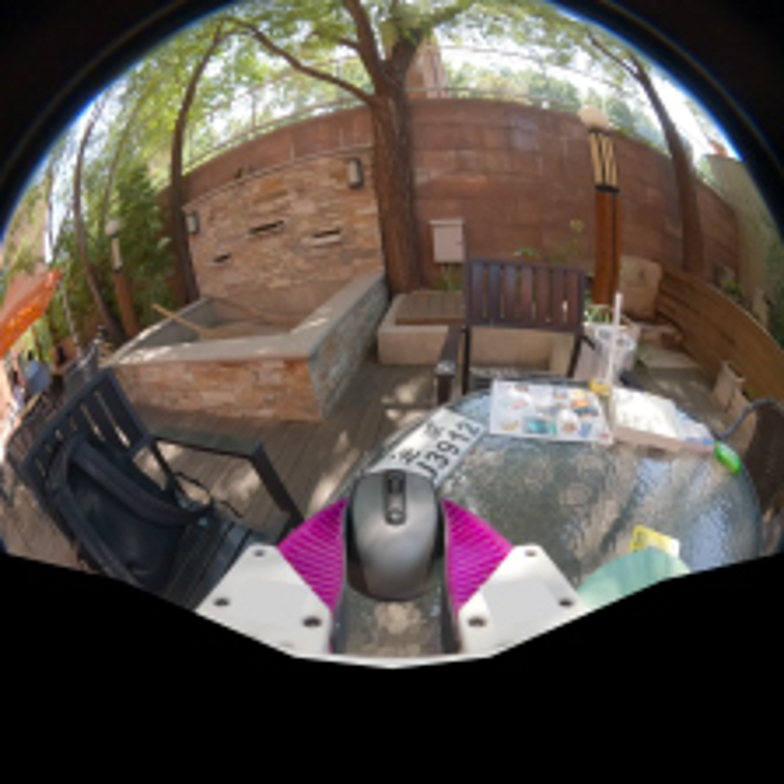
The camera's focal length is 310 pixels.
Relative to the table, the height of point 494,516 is 0 millimeters.
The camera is 298 millimeters above the table.
